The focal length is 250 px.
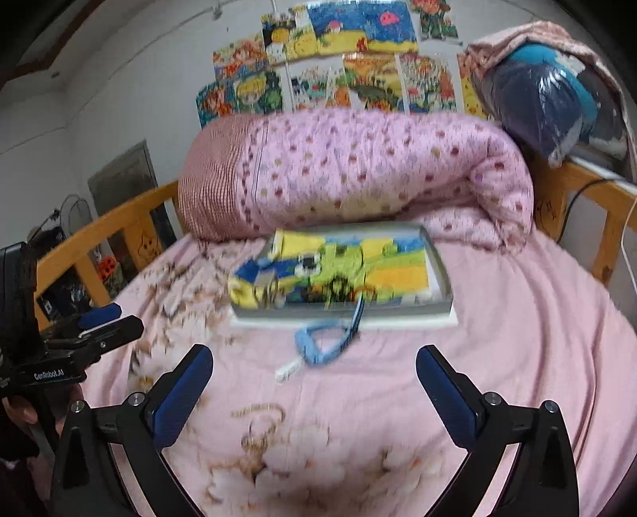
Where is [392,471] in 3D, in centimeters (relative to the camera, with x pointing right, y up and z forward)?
(7.2, -17.9, 16.5)

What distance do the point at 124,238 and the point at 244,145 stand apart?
1.376 ft

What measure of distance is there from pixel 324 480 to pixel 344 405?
0.09 meters

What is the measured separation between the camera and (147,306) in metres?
0.44

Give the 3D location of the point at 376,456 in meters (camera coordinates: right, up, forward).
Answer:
(0.059, -0.171, 0.182)

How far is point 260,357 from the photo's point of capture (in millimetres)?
319

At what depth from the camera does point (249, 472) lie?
18.1 centimetres

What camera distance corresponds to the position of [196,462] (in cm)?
18.8

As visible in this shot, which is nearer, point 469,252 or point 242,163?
point 469,252

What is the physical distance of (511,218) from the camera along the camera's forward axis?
35.7 cm

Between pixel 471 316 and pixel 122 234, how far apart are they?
31.88 inches

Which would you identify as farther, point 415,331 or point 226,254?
point 226,254

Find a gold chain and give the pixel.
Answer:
[266, 406]

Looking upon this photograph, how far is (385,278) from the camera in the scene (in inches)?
16.43

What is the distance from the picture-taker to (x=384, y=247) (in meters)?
0.49

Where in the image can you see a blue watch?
(323, 346)

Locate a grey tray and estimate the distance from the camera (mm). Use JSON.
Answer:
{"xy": [442, 278], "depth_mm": 357}

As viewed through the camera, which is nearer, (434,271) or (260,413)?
(260,413)

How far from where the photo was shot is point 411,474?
155 millimetres

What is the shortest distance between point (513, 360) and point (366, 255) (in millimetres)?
338
